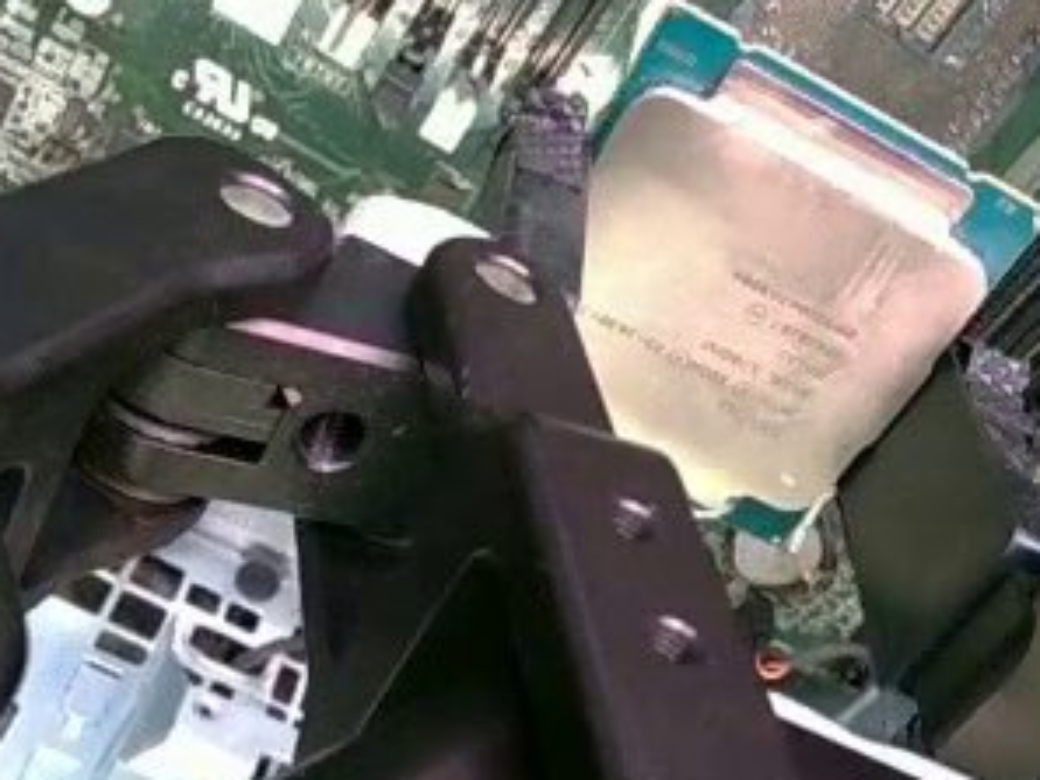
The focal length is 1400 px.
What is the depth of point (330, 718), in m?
0.10
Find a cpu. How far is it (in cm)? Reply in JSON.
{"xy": [782, 288], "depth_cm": 14.4}
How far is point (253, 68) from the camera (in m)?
0.25
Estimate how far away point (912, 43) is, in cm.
23.7
